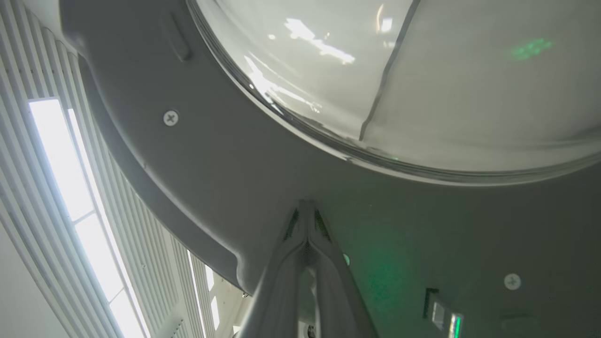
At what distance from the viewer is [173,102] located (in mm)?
127
